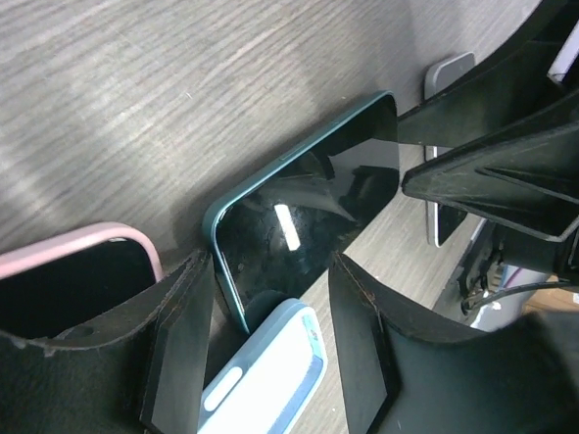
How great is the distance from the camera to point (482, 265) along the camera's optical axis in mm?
413

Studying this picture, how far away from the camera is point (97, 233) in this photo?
114mm

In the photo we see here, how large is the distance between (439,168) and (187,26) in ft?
0.421

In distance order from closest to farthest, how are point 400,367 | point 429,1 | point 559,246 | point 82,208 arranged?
point 400,367 → point 82,208 → point 429,1 → point 559,246

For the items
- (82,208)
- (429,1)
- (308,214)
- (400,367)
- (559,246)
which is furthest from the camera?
(559,246)

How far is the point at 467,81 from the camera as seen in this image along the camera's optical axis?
21.6 centimetres

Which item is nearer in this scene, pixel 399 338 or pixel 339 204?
pixel 399 338

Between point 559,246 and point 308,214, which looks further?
point 559,246

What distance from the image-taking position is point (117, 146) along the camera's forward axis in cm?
12.4

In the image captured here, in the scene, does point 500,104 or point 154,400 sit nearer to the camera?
point 154,400

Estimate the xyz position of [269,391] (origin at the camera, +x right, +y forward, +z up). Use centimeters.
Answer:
(-1.0, 19.8, -9.0)

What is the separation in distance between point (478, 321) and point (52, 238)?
0.477 m

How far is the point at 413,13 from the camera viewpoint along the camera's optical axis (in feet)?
0.791

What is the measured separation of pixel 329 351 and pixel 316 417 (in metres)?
0.044

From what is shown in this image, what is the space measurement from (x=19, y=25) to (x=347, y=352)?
0.415 feet

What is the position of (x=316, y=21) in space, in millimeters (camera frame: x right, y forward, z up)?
(13, 180, 93)

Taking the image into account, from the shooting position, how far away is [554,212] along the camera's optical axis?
0.189 m

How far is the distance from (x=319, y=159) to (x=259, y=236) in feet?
0.163

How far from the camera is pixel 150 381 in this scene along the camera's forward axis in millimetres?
69

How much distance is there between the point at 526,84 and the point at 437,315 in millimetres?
190

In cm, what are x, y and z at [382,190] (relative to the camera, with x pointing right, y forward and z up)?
(5.6, 23.4, 1.6)

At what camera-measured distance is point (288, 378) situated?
208 millimetres

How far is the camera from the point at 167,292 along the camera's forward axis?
98mm
